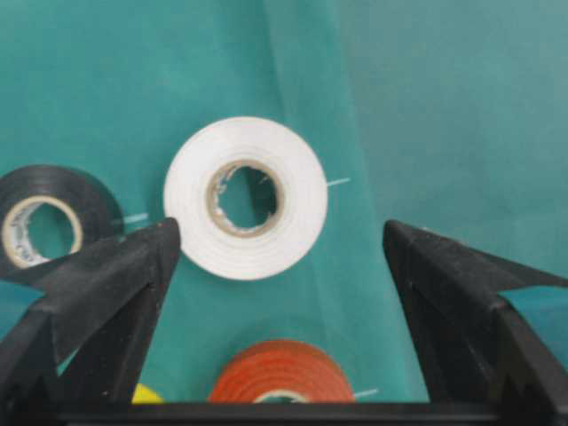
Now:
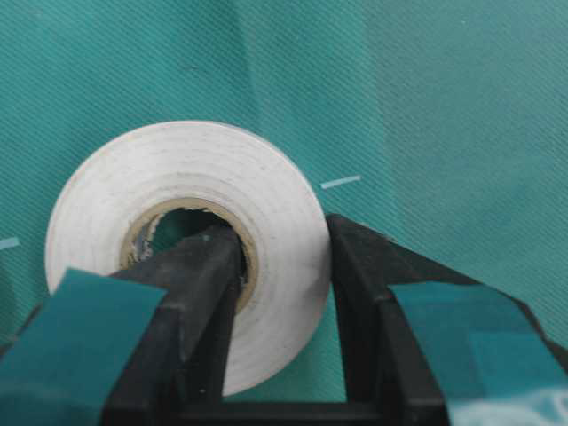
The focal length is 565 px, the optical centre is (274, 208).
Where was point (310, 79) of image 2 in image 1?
[316, 124]
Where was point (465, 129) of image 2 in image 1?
[406, 154]
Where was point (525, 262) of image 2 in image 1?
[447, 235]
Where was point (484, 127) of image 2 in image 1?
[417, 153]
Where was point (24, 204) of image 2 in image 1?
[149, 194]
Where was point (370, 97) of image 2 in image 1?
[350, 135]
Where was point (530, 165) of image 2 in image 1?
[445, 175]
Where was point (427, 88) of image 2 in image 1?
[383, 130]
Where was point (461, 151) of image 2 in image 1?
[404, 167]
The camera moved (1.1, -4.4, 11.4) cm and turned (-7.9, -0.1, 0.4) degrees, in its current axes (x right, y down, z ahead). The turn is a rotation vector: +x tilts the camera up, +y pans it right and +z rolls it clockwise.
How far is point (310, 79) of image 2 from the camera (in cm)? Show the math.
Match in image 1: (316, 124)
Lens distortion: small
Without the rotation = (316, 124) rotated by (7.9, 0.1, -0.4) degrees = (317, 42)
Disparity in y = 42 − 79 = -37 px
Pixels from centre = 42 − 208 = -166 px
Depth = (focal length × move down − pixels from centre × move ahead) / disparity = (565 × (-4.4) − (-166) × 11.4) / (-37) = (-2486 − (-1892.4)) / (-37) = -593.6 / (-37) = 16.0 cm
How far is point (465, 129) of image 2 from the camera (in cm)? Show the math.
Match in image 1: (406, 154)
Lens distortion: small
Without the rotation = (406, 154) rotated by (7.9, 0.1, -0.4) degrees = (409, 73)
Disparity in x = 409 − 465 = -56 px
Pixels from centre = 409 − 274 = 135 px
Depth = (focal length × move right − pixels from centre × move ahead) / disparity = (565 × 1.1 − 135 × 11.4) / (-56) = (621.5 − 1539) / (-56) = -917.5 / (-56) = 16.4 cm
